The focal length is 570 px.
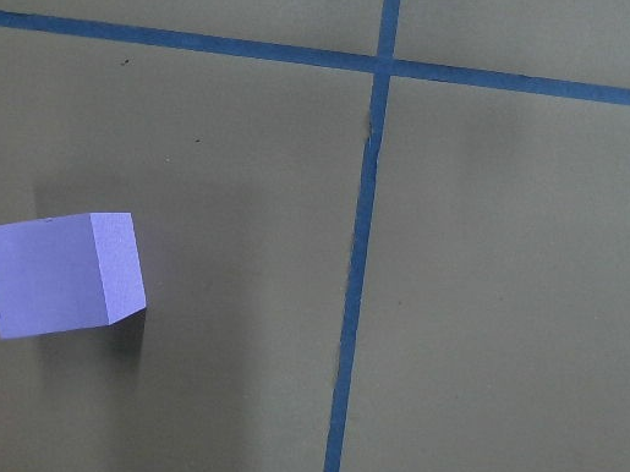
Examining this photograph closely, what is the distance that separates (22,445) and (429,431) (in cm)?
26.3

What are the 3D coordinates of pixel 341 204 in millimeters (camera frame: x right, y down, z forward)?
(17, -20, 356)

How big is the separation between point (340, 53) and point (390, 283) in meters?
0.147

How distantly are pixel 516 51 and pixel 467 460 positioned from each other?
0.262 metres

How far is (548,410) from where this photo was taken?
35.7 cm

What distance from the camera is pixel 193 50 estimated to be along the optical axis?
355 millimetres

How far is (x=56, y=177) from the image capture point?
362 millimetres

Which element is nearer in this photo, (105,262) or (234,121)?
(105,262)

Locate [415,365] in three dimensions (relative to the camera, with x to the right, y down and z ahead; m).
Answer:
(0.064, 0.083, 0.359)

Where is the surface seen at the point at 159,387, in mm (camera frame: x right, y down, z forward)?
(-99, 97, 365)

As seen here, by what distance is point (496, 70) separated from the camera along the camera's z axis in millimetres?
349

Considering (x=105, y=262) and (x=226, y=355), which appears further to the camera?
(x=226, y=355)

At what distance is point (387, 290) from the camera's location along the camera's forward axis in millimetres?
357

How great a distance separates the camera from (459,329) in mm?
357

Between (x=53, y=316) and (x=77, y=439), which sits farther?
(x=77, y=439)

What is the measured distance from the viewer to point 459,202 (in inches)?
13.91

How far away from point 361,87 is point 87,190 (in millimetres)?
183

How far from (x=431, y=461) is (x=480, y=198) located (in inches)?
6.81

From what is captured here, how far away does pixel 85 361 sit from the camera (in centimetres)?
36.7

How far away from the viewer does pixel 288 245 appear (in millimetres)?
358

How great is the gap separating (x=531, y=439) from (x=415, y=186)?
181mm
